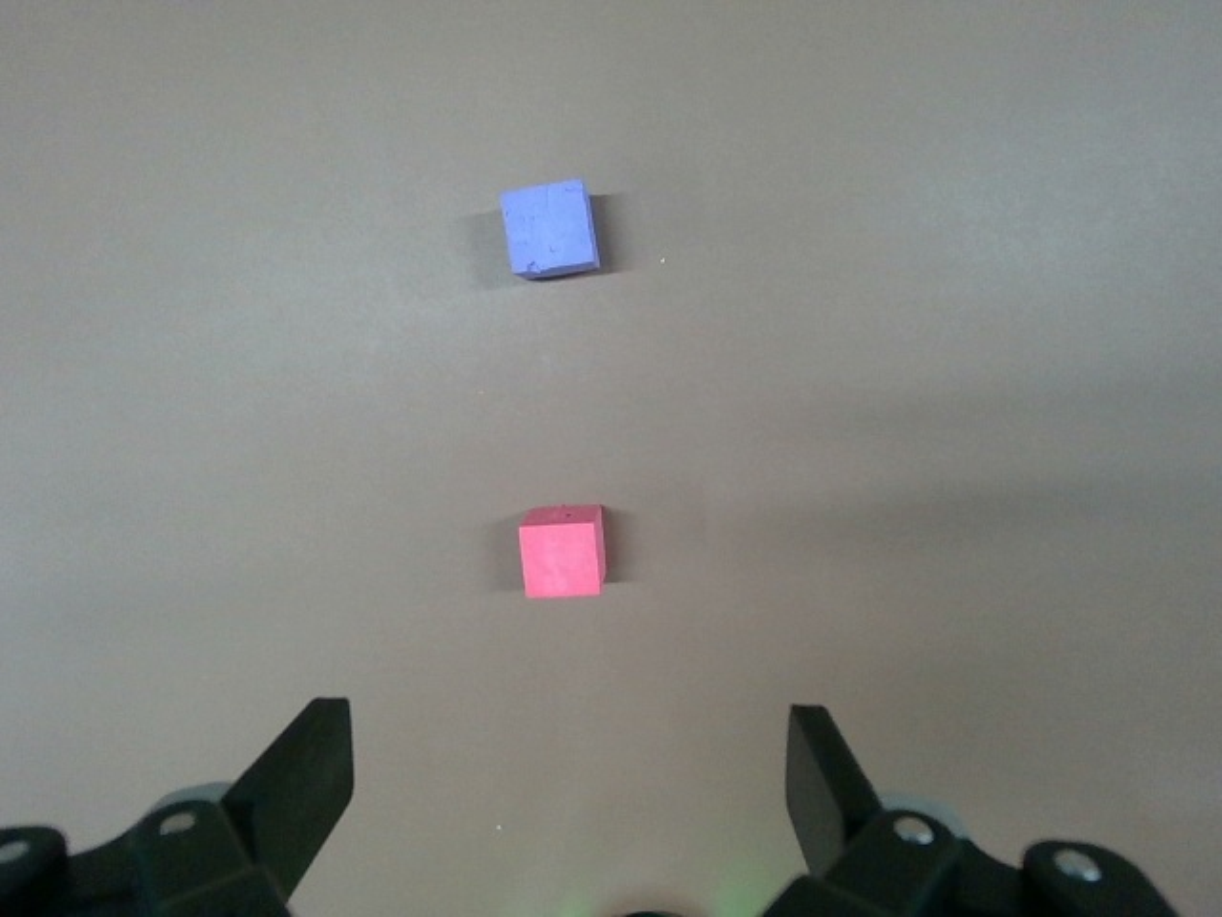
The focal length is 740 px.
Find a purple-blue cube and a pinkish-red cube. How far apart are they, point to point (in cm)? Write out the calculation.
Purple-blue cube: at (550, 230), depth ≈ 53.2 cm
Pinkish-red cube: at (562, 556), depth ≈ 57.2 cm
Offset across the image ≈ 24.0 cm
Depth offset = 57.2 − 53.2 = 4.0 cm
Distance = √(offset across the image² + depth offset²) = √(24.0² + 4.0²) = 24.3 cm
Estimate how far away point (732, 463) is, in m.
0.613
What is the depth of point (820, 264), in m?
0.582
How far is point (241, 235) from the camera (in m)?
0.602
